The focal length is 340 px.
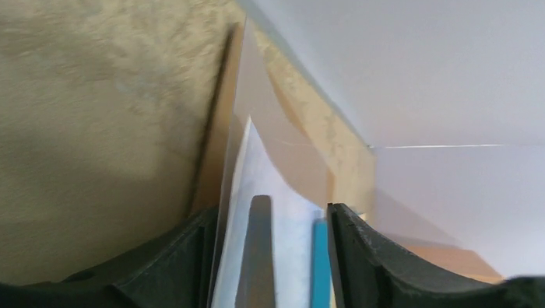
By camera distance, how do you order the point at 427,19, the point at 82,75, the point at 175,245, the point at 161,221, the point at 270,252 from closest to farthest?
the point at 175,245 < the point at 82,75 < the point at 161,221 < the point at 270,252 < the point at 427,19

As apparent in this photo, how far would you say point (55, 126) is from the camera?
10.9 centimetres

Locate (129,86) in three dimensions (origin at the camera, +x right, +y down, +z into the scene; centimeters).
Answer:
(-5.6, -2.7, 13.6)

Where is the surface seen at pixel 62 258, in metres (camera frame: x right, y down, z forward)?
(-0.066, 0.033, 0.109)

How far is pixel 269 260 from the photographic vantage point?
0.247m

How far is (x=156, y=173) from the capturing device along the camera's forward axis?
0.485 feet

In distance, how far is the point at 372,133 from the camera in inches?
33.53

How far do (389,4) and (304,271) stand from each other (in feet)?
0.853

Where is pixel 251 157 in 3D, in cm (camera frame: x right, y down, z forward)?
(-1.3, 0.2, 21.8)

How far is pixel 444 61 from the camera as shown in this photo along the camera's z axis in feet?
1.311

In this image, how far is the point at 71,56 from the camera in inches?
4.48

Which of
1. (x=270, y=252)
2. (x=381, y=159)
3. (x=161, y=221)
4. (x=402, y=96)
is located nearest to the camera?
(x=161, y=221)

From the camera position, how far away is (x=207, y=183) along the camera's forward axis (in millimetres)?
175

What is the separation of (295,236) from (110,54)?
22.4 cm

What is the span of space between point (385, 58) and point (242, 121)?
256 millimetres

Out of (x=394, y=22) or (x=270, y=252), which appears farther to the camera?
(x=394, y=22)

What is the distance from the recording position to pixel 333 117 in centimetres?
48.4

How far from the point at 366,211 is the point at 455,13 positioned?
2.006 feet

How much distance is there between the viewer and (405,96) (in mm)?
543

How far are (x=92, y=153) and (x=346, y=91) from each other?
45.0cm

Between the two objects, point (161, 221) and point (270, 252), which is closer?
point (161, 221)

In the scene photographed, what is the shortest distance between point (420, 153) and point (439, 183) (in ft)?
0.352

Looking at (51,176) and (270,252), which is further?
(270,252)
